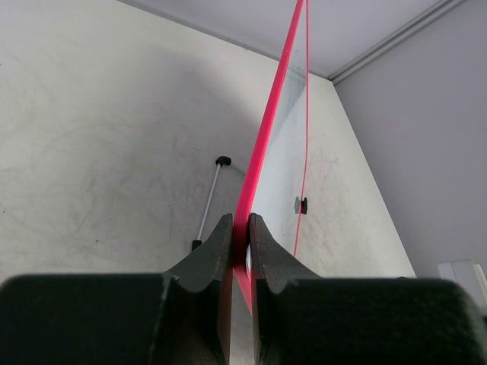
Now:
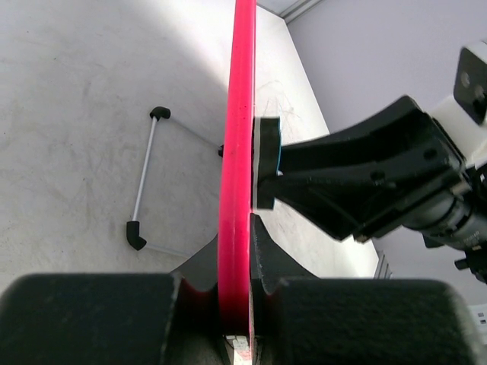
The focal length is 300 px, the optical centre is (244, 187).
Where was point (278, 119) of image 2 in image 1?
moved
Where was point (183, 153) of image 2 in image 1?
[239, 192]
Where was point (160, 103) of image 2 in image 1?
[224, 153]
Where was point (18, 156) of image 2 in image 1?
[131, 187]
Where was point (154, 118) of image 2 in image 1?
[218, 164]
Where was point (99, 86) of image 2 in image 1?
[183, 140]
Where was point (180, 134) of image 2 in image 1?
[238, 177]
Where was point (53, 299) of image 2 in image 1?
on the gripper
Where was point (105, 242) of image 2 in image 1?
[180, 253]
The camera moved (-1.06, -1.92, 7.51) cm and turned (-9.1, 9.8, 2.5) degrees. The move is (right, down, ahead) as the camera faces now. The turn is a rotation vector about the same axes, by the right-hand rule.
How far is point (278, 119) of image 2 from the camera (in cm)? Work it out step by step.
Match in image 1: it moved, so can't triangulate
Depth ≈ 21.1 cm
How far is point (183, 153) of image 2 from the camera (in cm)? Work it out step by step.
Match in image 1: (239, 192)
Lens distortion: small
Without the rotation = (239, 192) rotated by (9.1, -9.8, -2.5) degrees = (186, 145)
Disparity in y = 145 - 153 = -8 px, too small to triangulate
Depth ≈ 34.0 cm
